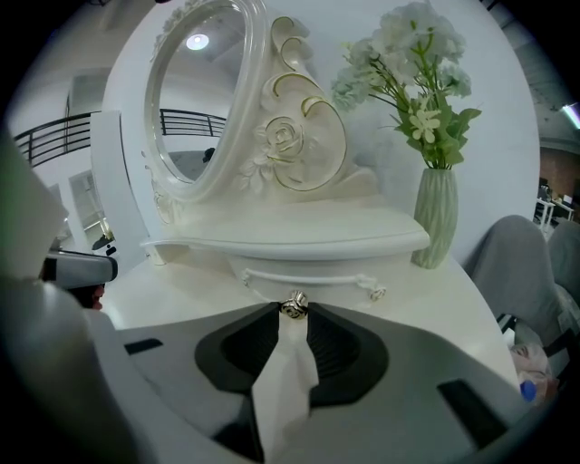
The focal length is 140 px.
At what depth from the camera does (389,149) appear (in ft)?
0.446

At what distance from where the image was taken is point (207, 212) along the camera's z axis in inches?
11.91

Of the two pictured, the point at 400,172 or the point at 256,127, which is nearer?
the point at 400,172

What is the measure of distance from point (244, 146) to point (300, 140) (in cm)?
10.3

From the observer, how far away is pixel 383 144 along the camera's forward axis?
0.447ft

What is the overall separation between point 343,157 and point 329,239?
0.432ft

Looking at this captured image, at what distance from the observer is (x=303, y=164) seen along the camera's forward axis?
0.585 feet

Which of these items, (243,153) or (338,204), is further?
(243,153)

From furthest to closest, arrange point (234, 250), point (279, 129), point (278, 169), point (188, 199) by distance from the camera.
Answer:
point (188, 199) → point (278, 169) → point (279, 129) → point (234, 250)

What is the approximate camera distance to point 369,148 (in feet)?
0.476

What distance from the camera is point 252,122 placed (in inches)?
6.89

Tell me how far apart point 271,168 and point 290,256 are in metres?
0.161

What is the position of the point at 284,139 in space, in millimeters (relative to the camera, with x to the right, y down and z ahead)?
(-11, -127, 160)

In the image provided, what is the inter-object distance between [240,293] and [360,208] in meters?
0.203

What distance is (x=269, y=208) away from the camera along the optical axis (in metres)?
0.227

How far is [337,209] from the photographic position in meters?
0.146

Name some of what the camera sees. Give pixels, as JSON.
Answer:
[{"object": "little metal knob", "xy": [293, 304]}, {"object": "small curved drawer", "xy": [312, 277]}]

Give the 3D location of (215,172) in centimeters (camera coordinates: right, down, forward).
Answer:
(-14.9, -12.0, 23.1)
